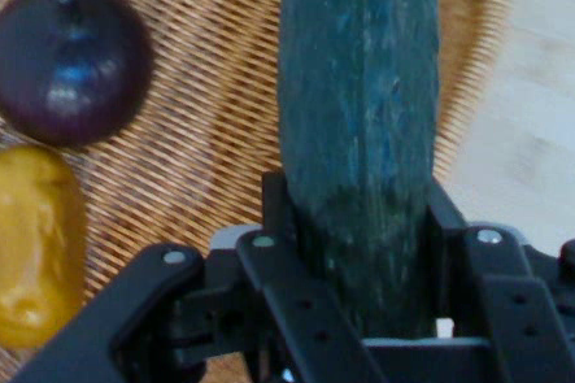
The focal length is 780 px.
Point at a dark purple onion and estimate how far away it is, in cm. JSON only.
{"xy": [68, 55], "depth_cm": 34.6}
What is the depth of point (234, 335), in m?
0.136
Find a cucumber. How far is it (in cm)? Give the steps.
Location: (360, 25)
Edges: (279, 49), (437, 53)
Size in pixels = sqrt((437 - 279)**2 + (53 - 49)**2) = 158 px
Physical size ~ 3.1 cm
Distance from the camera = focal length * physical size / size in pixels = 780 * 3.1 / 158 = 15.3 cm
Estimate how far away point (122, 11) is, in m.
0.364
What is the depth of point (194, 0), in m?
0.418
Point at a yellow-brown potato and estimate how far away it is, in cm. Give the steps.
Location: (18, 223)
Edges: (15, 147), (15, 348)
Size in pixels = 348 - 147 = 201 px
Physical size ~ 8.9 cm
Distance from the camera = focal length * physical size / size in pixels = 780 * 8.9 / 201 = 34.5 cm
